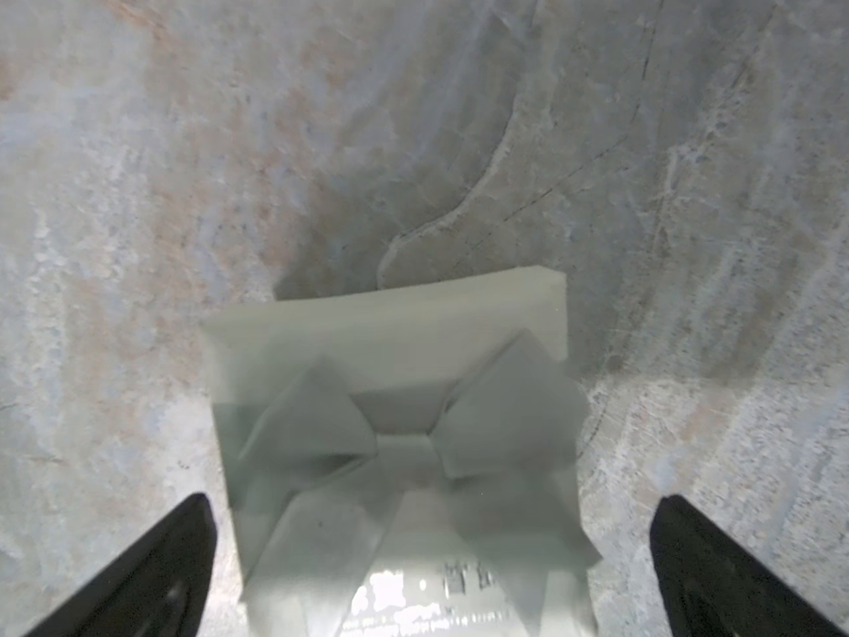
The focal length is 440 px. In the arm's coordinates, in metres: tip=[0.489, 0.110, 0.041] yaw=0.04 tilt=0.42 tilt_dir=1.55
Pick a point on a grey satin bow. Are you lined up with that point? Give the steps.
Grey satin bow: pixel (326, 478)
Spot straight below the gripper: (429, 523)
Error right in the picture ≈ -0.022 m
Error up in the picture ≈ 0.012 m
Picture right, in the arm's axes = (cos(yaw), sin(yaw)) = (cos(0.04), sin(0.04)) = (0.999, 0.040)
Picture up, in the arm's axes = (-sin(yaw), cos(yaw)) = (-0.040, 0.999)
Move = error right * picture right + error up * picture up = -0.022 * (0.999, 0.040) + 0.012 * (-0.040, 0.999) = (-0.022, 0.011) m
Goal = tip + move = (0.489, 0.110) + (-0.022, 0.011) = (0.467, 0.121) m
Length of the move = sqrt((-0.022)^2 + 0.011^2) = 0.025 m
Lined up (within 0.02 m)? 0.025 >= 0.02, so no
